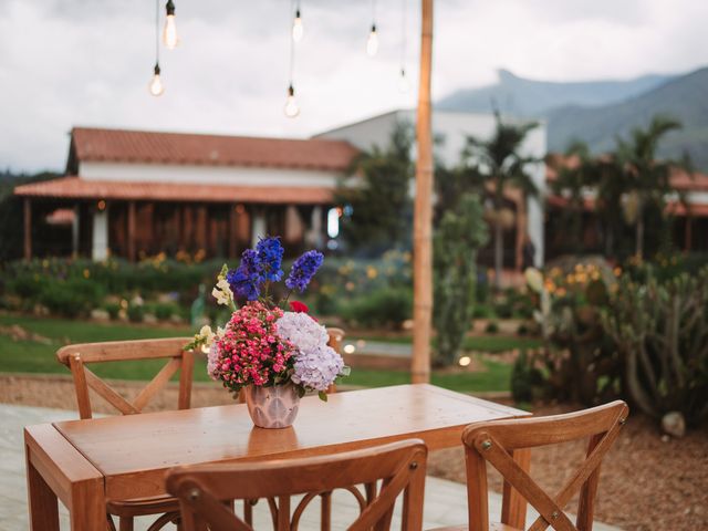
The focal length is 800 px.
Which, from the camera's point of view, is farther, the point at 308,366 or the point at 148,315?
the point at 148,315

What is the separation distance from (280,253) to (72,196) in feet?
46.6

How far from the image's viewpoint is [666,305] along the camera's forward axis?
627 cm

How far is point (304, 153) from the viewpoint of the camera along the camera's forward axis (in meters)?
26.1

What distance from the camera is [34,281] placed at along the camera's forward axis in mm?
11984

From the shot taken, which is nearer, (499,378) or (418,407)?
(418,407)

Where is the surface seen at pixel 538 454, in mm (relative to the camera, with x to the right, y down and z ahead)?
(1409, 1443, 6156)

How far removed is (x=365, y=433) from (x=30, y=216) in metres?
9.66

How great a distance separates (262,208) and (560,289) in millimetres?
11289

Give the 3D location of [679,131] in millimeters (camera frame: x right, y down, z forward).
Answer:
(10615, -4379, 26219)

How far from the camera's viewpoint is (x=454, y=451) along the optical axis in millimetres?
6379

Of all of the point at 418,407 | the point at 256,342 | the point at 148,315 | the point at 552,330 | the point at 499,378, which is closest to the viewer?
the point at 256,342

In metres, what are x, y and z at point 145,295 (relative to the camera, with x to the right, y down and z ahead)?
(-4.22, 0.62, 16.30)

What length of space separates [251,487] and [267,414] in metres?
1.16

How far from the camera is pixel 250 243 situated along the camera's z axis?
77.5 ft

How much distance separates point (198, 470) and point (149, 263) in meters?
16.0

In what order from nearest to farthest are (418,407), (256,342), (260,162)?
(256,342) → (418,407) → (260,162)

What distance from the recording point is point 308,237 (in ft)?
78.3

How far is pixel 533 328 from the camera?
14961 millimetres

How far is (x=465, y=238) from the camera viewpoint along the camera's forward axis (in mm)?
10414

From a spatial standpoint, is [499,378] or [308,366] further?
[499,378]

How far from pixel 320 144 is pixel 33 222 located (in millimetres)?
16624

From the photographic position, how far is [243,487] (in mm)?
1840
